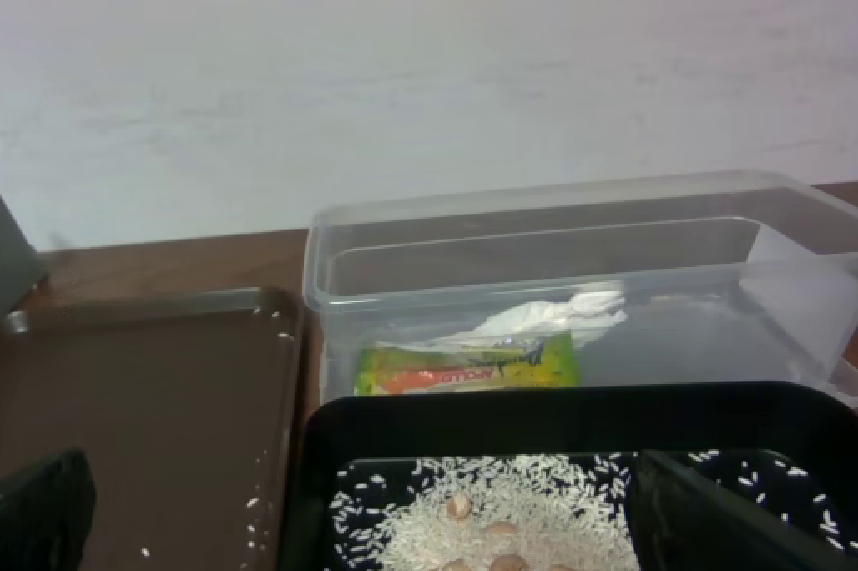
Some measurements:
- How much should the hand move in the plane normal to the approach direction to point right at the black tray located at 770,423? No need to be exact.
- Shift 9 in to the right and 4 in down.
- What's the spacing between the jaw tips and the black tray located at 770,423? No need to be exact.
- 11 in away.
